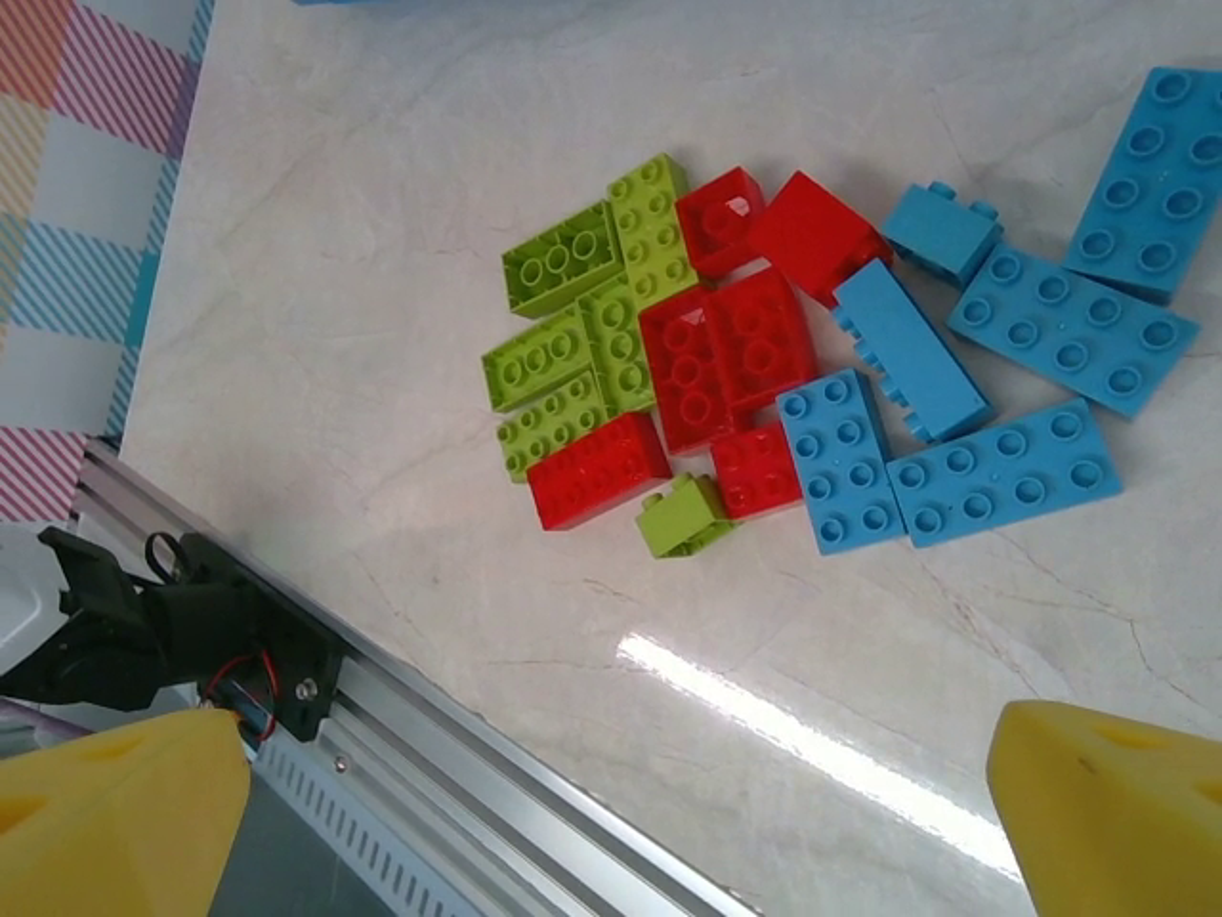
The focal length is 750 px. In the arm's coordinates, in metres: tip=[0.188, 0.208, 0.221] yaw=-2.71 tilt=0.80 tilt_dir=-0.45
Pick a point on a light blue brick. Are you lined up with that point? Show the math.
Light blue brick: pixel (1100, 342)
Spot straight below the gripper: (934, 618)
Offset right in the image ~ 0.058 m
Offset up in the image ~ 0.087 m
Image right, in the arm's axes = (cos(yaw), sin(yaw)) = (cos(-2.71), sin(-2.71)) = (-0.908, -0.418)
Image up, in the arm's axes = (-sin(yaw), cos(yaw)) = (0.418, -0.908)
Move = offset right * image right + offset up * image up = 0.058 * (-0.908, -0.418) + 0.087 * (0.418, -0.908) = (-0.016, -0.103) m
New position = tip + move = (0.188, 0.208) + (-0.016, -0.103) = (0.172, 0.105) m
Distance to move = sqrt((-0.016)**2 + (-0.103)**2) = 0.104 m
Lined up (within 0.02 m)? 0.104 >= 0.02, so no
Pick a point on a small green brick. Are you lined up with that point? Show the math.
Small green brick: pixel (575, 256)
Spot straight below the gripper: (934, 618)
Offset right in the image ~ -0.140 m
Offset up in the image ~ 0.162 m
Image right, in the arm's axes = (cos(yaw), sin(yaw)) = (cos(-2.71), sin(-2.71)) = (-0.908, -0.418)
Image up, in the arm's axes = (-sin(yaw), cos(yaw)) = (0.418, -0.908)
Move = offset right * image right + offset up * image up = -0.140 * (-0.908, -0.418) + 0.162 * (0.418, -0.908) = (0.195, -0.089) m
New position = tip + move = (0.188, 0.208) + (0.195, -0.089) = (0.383, 0.119) m
Distance to move = sqrt(0.195**2 + (-0.089)**2) = 0.214 m
Lined up (within 0.02 m)? 0.214 >= 0.02, so no
